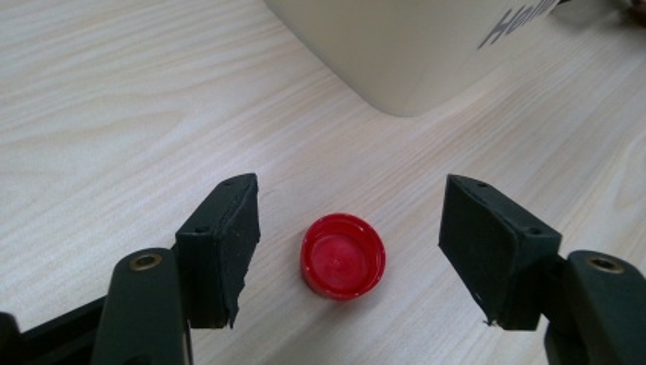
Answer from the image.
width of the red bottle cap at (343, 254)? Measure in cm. 3.3
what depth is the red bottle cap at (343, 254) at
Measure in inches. 5.2
